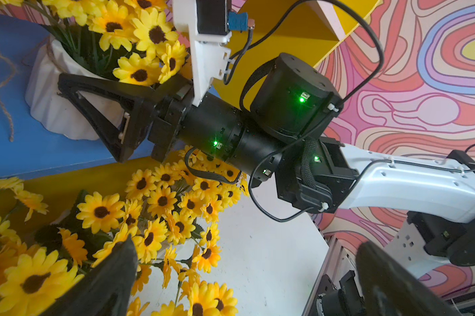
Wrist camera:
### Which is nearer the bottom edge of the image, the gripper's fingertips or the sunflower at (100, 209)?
the gripper's fingertips

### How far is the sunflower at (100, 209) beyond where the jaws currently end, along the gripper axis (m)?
0.09 meters

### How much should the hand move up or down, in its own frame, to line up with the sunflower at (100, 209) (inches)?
3 inches down

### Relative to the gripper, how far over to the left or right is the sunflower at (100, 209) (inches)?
5 inches left

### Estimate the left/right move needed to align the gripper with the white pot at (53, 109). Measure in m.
0.18 meters left

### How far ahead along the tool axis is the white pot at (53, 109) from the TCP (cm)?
13 centimeters

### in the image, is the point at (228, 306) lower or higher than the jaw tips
lower

